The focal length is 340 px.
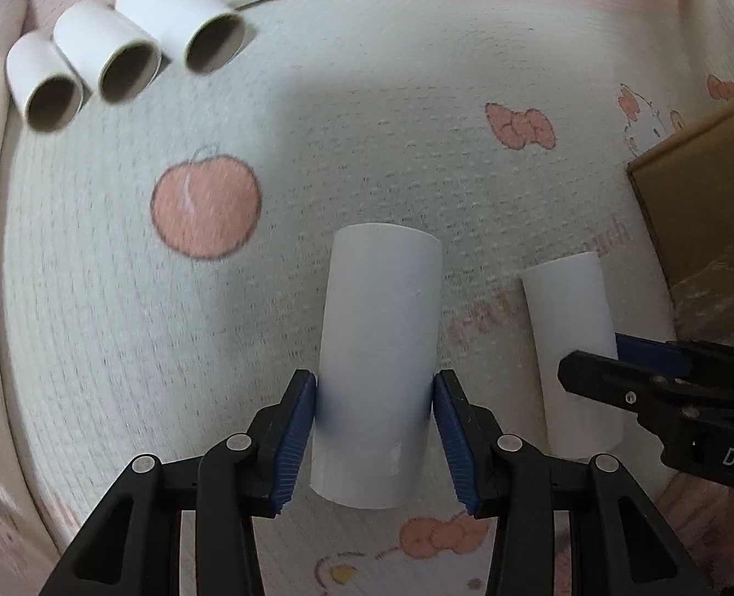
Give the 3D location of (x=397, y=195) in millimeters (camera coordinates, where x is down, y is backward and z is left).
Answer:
(-51, -162, -15)

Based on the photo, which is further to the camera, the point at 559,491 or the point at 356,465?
the point at 356,465

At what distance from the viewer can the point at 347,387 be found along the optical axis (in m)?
0.106

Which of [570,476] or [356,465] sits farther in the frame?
[356,465]

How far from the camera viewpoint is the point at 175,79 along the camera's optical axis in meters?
0.145

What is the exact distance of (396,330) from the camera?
0.105 metres

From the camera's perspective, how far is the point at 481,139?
6.98 inches

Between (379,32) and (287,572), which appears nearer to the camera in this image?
(287,572)

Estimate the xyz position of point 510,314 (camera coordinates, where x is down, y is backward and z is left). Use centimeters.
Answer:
(0.9, -16.7, -7.6)

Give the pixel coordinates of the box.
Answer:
[715, 169]

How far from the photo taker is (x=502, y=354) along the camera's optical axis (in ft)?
0.535

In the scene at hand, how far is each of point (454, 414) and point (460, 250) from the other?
0.096 meters

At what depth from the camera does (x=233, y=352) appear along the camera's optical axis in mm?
139

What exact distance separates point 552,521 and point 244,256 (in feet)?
0.484

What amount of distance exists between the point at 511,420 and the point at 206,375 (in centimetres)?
15.4

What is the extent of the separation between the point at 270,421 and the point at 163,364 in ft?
0.258

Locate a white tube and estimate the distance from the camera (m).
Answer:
(380, 360), 0.104 m

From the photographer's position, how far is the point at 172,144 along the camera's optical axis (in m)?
0.142

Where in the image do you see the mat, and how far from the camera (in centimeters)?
(386,159), 16.4 centimeters

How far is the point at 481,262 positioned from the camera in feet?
0.548
